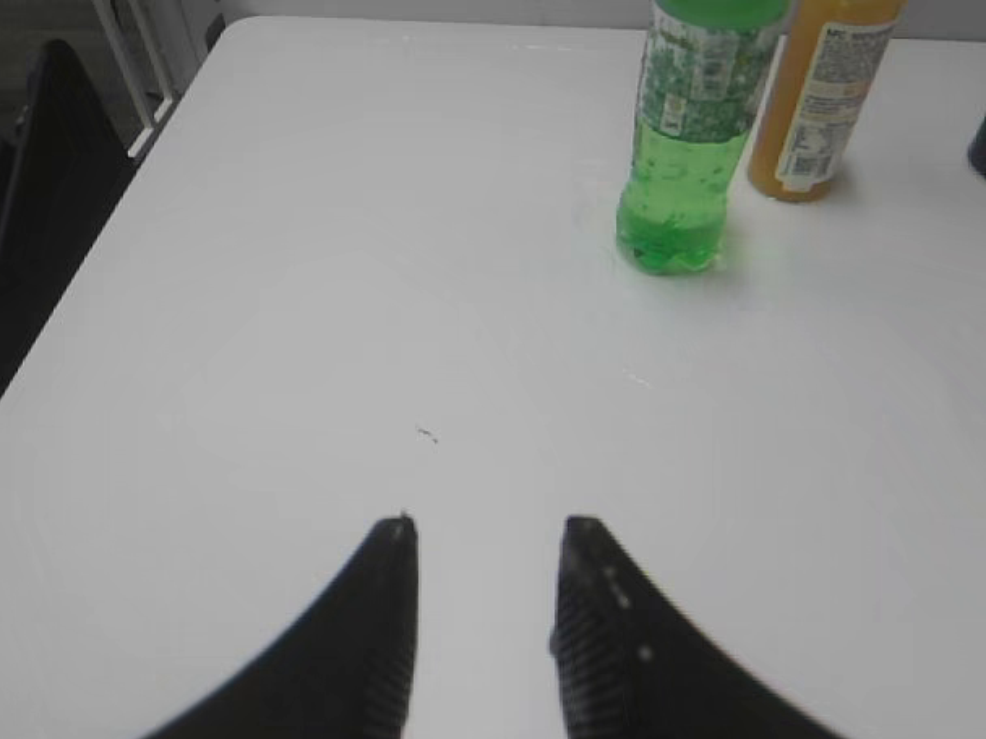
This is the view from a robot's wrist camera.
**Forward distance along the tool axis, fingertips to the green bottle at <711, 47>?
(A) 280 mm
(B) 157 mm**
(A) 280 mm

**Could you tell me the side and height adjustment to line the gripper up with the green bottle at <711, 47>?
(A) 101 mm to the right, 80 mm down
(B) 101 mm to the left, 80 mm up
(C) 101 mm to the left, 80 mm down
(D) 101 mm to the right, 80 mm up**
(D) 101 mm to the right, 80 mm up

